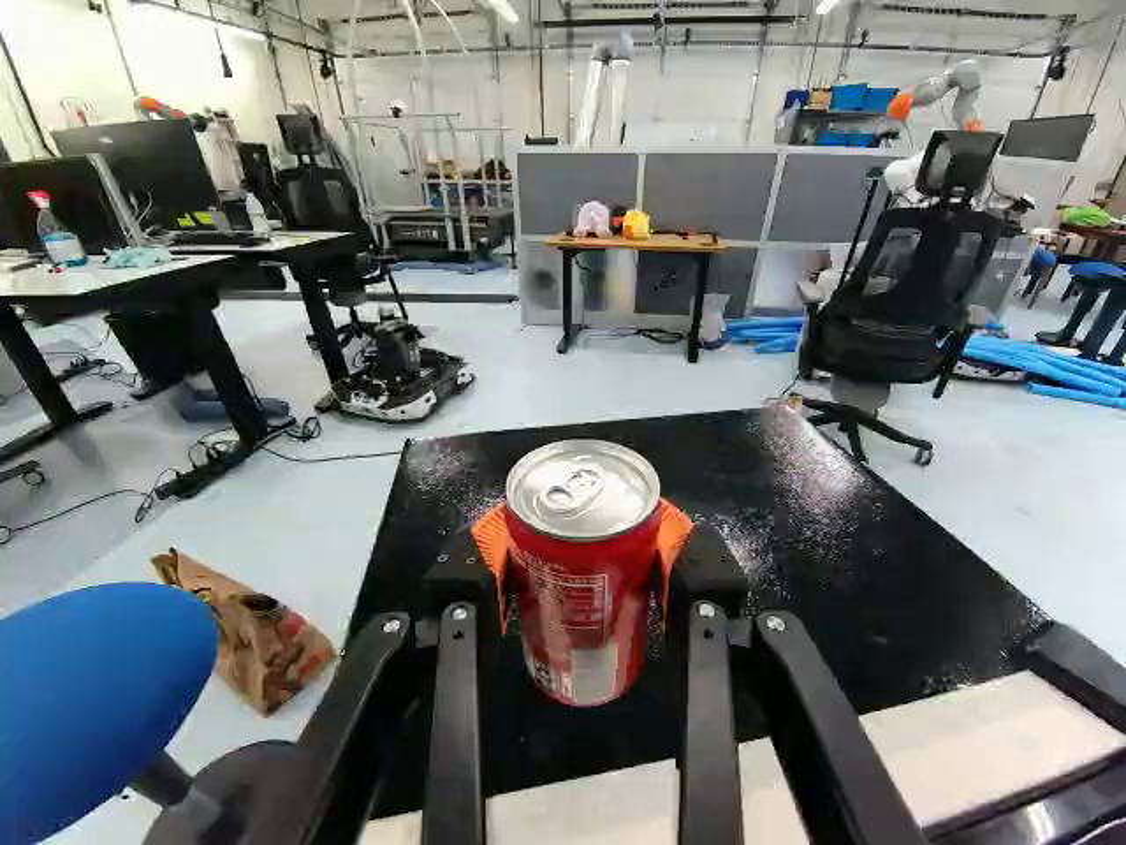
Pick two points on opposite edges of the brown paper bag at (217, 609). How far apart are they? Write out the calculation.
Physical span ≈ 44.5 cm
Endpoints: (156, 556), (305, 686)
Apparent span = √((305 − 156)² + (686 − 556)²) = 198 px
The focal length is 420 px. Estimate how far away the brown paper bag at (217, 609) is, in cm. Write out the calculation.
Depth = focal length × physical span / apparent span = 420 × 44.5 / 198 = 94.4 cm
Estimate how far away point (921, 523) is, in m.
0.35
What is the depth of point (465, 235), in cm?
490.2
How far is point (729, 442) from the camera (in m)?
0.46
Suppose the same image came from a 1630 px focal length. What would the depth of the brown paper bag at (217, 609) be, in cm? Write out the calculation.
Depth = focal length × physical span / apparent span = 1630 × 44.5 / 198 = 366.3 cm
